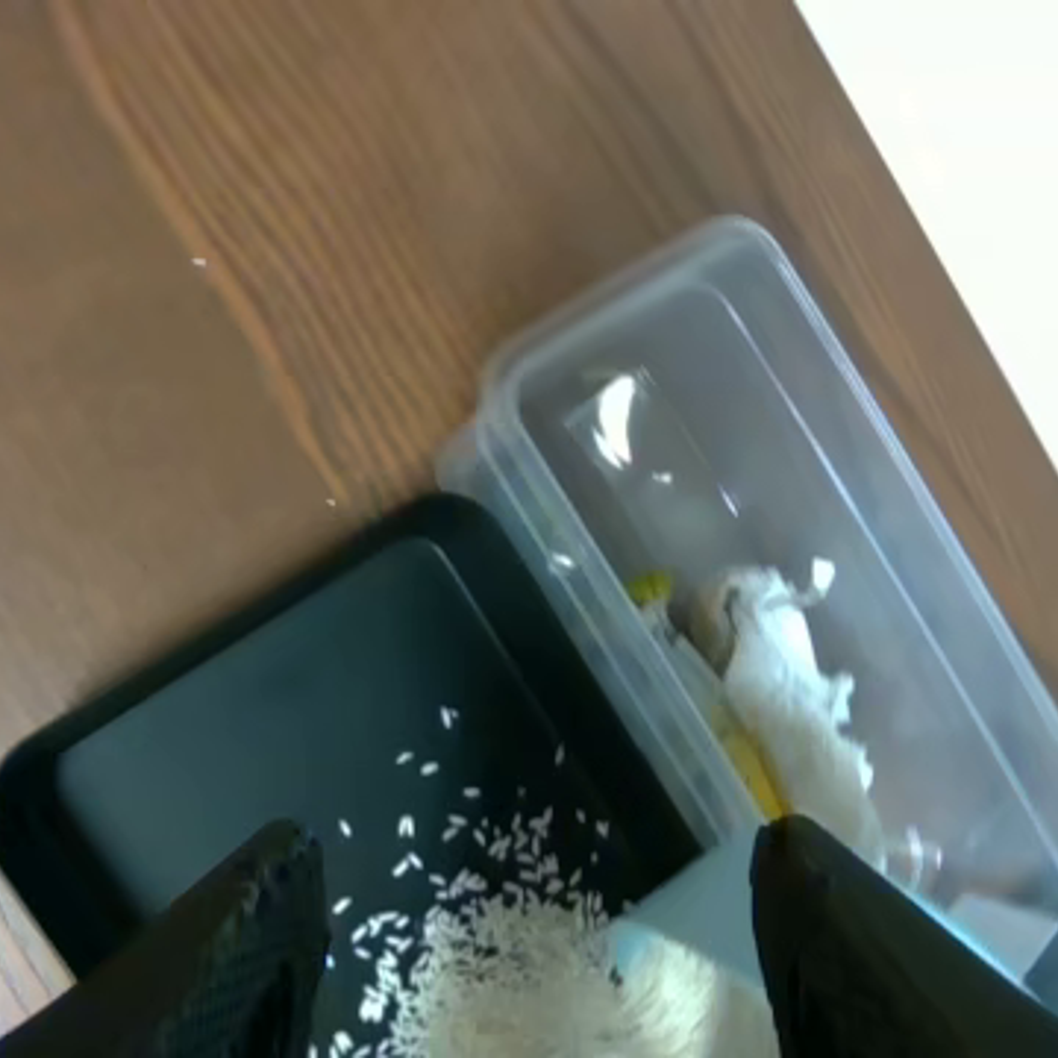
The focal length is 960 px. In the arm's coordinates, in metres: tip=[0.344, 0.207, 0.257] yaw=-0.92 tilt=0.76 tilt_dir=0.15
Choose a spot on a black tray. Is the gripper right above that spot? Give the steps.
Black tray: pixel (260, 733)
Going straight down, the gripper lands at: (213, 756)
Offset right in the picture ~ 0.015 m
Offset up in the picture ~ 0.008 m
Picture right, in the arm's axes = (cos(yaw), sin(yaw)) = (cos(-0.92), sin(-0.92)) = (0.606, -0.796)
Picture up, in the arm's axes = (-sin(yaw), cos(yaw)) = (0.796, 0.606)
Move = offset right * picture right + offset up * picture up = 0.015 * (0.606, -0.796) + 0.008 * (0.796, 0.606) = (0.015, -0.007) m
New position = tip + move = (0.344, 0.207) + (0.015, -0.007) = (0.359, 0.200) m
Length of the move = sqrt(0.015**2 + (-0.007)**2) = 0.017 m
Lined up (within 0.02 m)? 0.017 < 0.02, so yes
